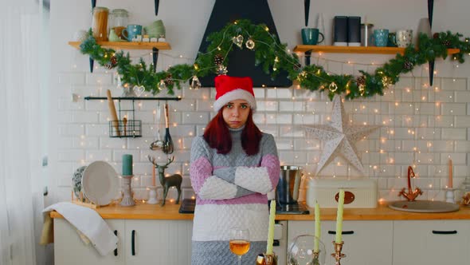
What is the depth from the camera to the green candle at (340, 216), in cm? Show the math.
Edges: (342, 189), (338, 243)
Physical span parallel to the image plane ~ 16.8 cm
Span in the image = sqrt((342 - 338)**2 + (243 - 189)**2) = 54 px
Focal length ~ 510 px
Depth = focal length * physical span / span in the image = 510 * 16.8 / 54 = 158.7 cm
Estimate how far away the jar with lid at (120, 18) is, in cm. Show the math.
Edges: (109, 17), (128, 17)
Physical span parallel to the image plane ~ 14.1 cm
Span in the image = 128 - 109 = 19 px
Depth = focal length * physical span / span in the image = 510 * 14.1 / 19 = 378.5 cm
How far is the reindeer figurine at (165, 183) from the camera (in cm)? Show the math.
Edges: (149, 155), (164, 204)
Physical span parallel to the image plane ~ 35.3 cm
Span in the image = sqrt((164 - 149)**2 + (204 - 155)**2) = 51 px
Depth = focal length * physical span / span in the image = 510 * 35.3 / 51 = 353.0 cm
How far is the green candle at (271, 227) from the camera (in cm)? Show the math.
Edges: (273, 199), (269, 254)
Physical span parallel to the image plane ~ 16.6 cm
Span in the image = sqrt((273 - 269)**2 + (254 - 199)**2) = 55 px
Depth = focal length * physical span / span in the image = 510 * 16.6 / 55 = 153.9 cm
